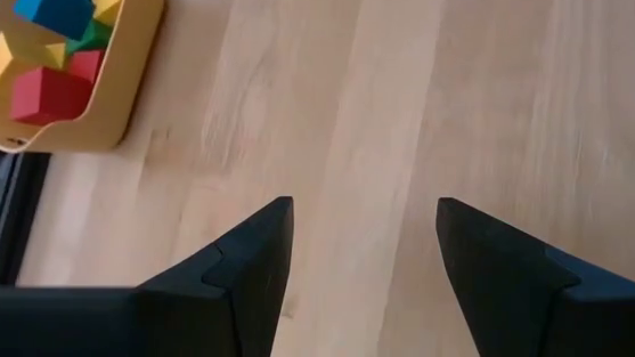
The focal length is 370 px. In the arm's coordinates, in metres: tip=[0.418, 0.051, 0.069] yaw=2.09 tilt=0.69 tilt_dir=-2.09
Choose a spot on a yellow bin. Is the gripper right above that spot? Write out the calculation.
Yellow bin: at (91, 134)
Spot straight below the gripper: (412, 228)
Offset right in the picture ≈ -0.203 m
Offset up in the picture ≈ 0.063 m
Picture right, in the arm's axes = (cos(yaw), sin(yaw)) = (cos(2.09), sin(2.09)) = (-0.496, 0.868)
Picture up, in the arm's axes = (-sin(yaw), cos(yaw)) = (-0.868, -0.496)
Move = offset right * picture right + offset up * picture up = -0.203 * (-0.496, 0.868) + 0.063 * (-0.868, -0.496) = (0.046, -0.207) m
Target = tip + move = (0.418, 0.051) + (0.046, -0.207) = (0.464, -0.156) m
Length of the move = sqrt(0.046^2 + (-0.207)^2) = 0.212 m
Lined up (within 0.02 m)? 0.212 >= 0.02, so no
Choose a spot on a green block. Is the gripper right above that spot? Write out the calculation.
Green block: at (96, 37)
Spot straight below the gripper: (412, 228)
Offset right in the picture ≈ -0.206 m
Offset up in the picture ≈ 0.131 m
Picture right, in the arm's axes = (cos(yaw), sin(yaw)) = (cos(2.09), sin(2.09)) = (-0.496, 0.868)
Picture up, in the arm's axes = (-sin(yaw), cos(yaw)) = (-0.868, -0.496)
Move = offset right * picture right + offset up * picture up = -0.206 * (-0.496, 0.868) + 0.131 * (-0.868, -0.496) = (-0.012, -0.244) m
Target = tip + move = (0.418, 0.051) + (-0.012, -0.244) = (0.406, -0.193) m
Length of the move = sqrt((-0.012)^2 + (-0.244)^2) = 0.244 m
Lined up (within 0.02 m)? 0.244 >= 0.02, so no
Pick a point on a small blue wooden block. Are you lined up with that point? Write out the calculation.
Small blue wooden block: at (50, 7)
Spot straight below the gripper: (412, 228)
Offset right in the picture ≈ -0.214 m
Offset up in the picture ≈ 0.140 m
Picture right, in the arm's axes = (cos(yaw), sin(yaw)) = (cos(2.09), sin(2.09)) = (-0.496, 0.868)
Picture up, in the arm's axes = (-sin(yaw), cos(yaw)) = (-0.868, -0.496)
Move = offset right * picture right + offset up * picture up = -0.214 * (-0.496, 0.868) + 0.140 * (-0.868, -0.496) = (-0.015, -0.255) m
Target = tip + move = (0.418, 0.051) + (-0.015, -0.255) = (0.403, -0.204) m
Length of the move = sqrt((-0.015)^2 + (-0.255)^2) = 0.255 m
Lined up (within 0.02 m)? 0.255 >= 0.02, so no
